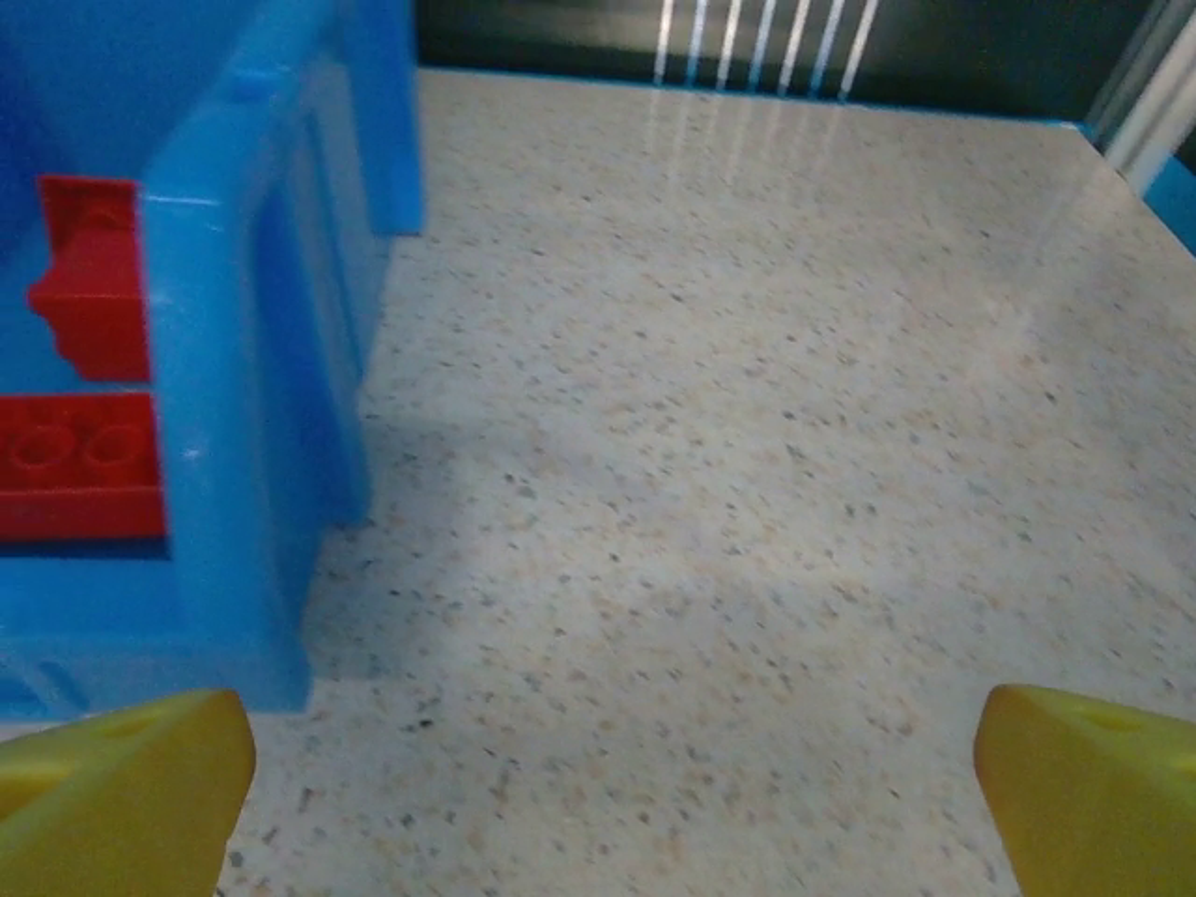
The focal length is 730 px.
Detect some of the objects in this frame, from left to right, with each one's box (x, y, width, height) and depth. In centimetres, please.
1. blue plastic bin: [0, 0, 420, 719]; 11.0 cm
2. red toy brick: [0, 392, 166, 150]; 17.2 cm
3. red toy brick: [28, 176, 122, 205]; 19.5 cm

